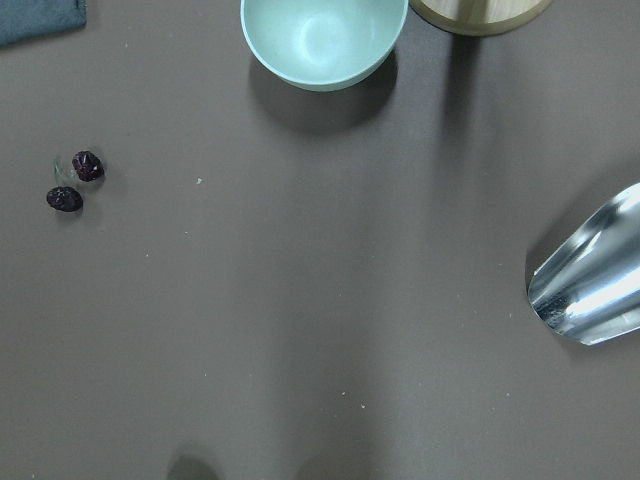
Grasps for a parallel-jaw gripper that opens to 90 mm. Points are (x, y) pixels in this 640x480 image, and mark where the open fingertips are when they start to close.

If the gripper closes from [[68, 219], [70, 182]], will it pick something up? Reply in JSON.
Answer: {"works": true}

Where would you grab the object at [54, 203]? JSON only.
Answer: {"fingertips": [[43, 204], [95, 197]]}

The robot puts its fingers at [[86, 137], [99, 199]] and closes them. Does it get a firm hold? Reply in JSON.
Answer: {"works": true}

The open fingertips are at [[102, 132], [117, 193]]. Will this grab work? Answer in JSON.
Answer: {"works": false, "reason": "slips"}

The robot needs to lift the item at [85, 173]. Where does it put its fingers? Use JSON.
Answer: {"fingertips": [[74, 174], [113, 161]]}

